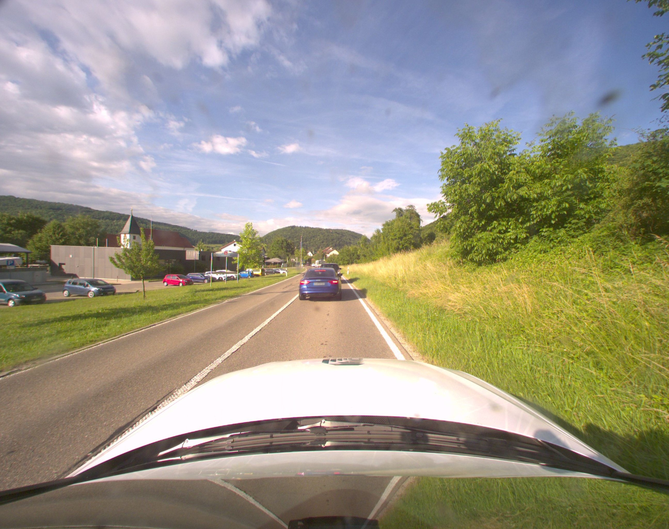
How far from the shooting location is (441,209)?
13.5m

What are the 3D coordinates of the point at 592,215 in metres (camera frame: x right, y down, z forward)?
(8.36, -1.56, 8.25)

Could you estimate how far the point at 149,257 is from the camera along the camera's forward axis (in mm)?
15603

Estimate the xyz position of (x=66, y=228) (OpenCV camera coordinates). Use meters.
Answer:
(-58.77, -7.24, 53.96)

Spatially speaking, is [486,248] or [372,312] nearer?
[372,312]

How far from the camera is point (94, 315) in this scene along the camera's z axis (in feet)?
31.3

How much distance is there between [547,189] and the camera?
349 inches

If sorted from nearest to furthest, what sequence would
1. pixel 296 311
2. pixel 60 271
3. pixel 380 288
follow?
pixel 296 311 < pixel 380 288 < pixel 60 271

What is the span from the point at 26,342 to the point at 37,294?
729 inches

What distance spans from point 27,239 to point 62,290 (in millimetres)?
57027

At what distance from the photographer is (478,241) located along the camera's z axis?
10.6m

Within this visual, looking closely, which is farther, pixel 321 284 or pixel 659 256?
pixel 321 284

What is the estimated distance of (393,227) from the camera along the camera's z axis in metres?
42.3

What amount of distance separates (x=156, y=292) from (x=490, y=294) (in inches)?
1105

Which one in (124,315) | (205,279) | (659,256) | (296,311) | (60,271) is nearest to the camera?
(659,256)

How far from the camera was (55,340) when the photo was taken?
20.0ft

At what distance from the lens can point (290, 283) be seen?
19623mm

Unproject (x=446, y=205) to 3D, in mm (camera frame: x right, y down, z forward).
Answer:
(5980, -3167, 13907)

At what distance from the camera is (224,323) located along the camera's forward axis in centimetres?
651

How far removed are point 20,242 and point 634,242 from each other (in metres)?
99.4

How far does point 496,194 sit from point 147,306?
50.3ft

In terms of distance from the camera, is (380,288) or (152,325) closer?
(152,325)

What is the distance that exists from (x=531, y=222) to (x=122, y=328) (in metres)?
13.6
